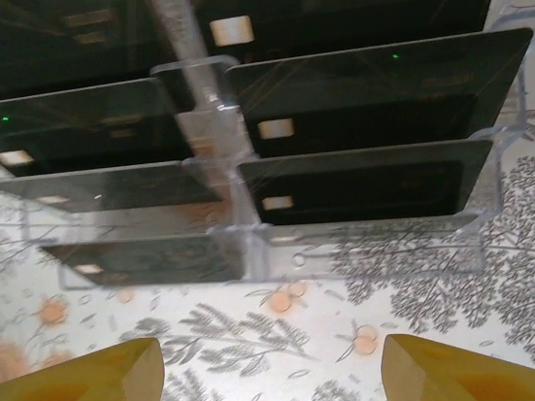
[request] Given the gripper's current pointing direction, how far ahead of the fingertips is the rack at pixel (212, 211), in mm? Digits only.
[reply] 119
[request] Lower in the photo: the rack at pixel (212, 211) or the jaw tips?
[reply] the jaw tips
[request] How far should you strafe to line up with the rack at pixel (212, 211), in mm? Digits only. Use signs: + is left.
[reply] +31
